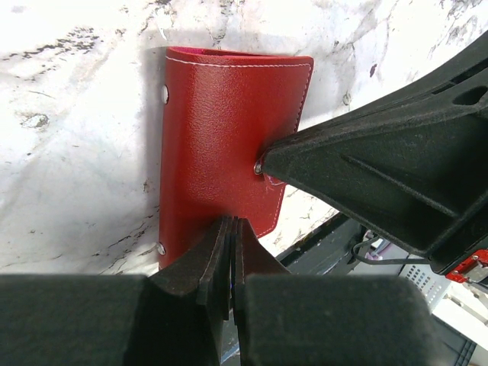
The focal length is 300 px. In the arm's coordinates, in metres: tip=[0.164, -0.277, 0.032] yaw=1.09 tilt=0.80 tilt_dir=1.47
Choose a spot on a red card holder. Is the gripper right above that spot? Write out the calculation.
Red card holder: pixel (234, 102)
Spot straight below the gripper: (207, 206)
Offset right in the picture ≈ 0.003 m
Offset up in the picture ≈ 0.061 m
Picture right, in the arm's axes = (cos(yaw), sin(yaw)) = (cos(1.09), sin(1.09)) = (0.462, 0.887)
Picture up, in the arm's axes = (-sin(yaw), cos(yaw)) = (-0.887, 0.462)
Move = offset right × picture right + offset up × picture up = 0.003 × (0.462, 0.887) + 0.061 × (-0.887, 0.462) = (-0.053, 0.031) m
Goal = tip + move = (0.164, -0.277) + (-0.053, 0.031) = (0.111, -0.246) m
Length of the move = √((-0.053)² + 0.031²) = 0.061 m
Lined up (within 0.02 m)? 0.061 ≥ 0.02, so no
